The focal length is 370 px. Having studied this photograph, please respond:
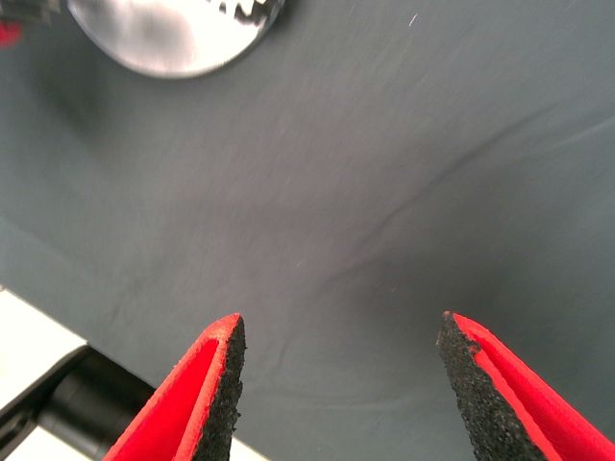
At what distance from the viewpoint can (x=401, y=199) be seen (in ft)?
0.65

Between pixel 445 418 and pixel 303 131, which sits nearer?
pixel 303 131

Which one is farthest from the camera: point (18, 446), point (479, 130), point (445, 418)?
point (18, 446)

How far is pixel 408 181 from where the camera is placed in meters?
0.19

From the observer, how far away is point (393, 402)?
0.784 feet

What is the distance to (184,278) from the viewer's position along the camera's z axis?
0.24m

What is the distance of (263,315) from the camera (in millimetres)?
239

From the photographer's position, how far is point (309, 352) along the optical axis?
241mm

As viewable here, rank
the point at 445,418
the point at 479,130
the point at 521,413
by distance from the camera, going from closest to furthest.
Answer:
the point at 521,413, the point at 479,130, the point at 445,418

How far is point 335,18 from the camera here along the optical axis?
0.18m

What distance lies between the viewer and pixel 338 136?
0.20 m

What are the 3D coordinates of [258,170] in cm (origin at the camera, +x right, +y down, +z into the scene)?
(-2.9, -3.8, 21.0)

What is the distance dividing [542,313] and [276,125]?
0.18 m

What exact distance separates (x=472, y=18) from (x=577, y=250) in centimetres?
12.4

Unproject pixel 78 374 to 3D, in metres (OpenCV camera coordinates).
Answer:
(-0.314, 0.186, 0.498)

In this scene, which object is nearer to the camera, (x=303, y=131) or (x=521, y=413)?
(x=521, y=413)

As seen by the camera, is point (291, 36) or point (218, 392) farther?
point (291, 36)

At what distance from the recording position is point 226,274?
0.773 feet

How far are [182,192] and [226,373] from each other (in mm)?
171

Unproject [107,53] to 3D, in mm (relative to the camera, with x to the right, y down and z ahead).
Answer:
(-114, -104, 206)

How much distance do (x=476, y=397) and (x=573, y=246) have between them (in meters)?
0.15

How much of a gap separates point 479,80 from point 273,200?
12.1cm

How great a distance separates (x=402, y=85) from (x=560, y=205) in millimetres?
98
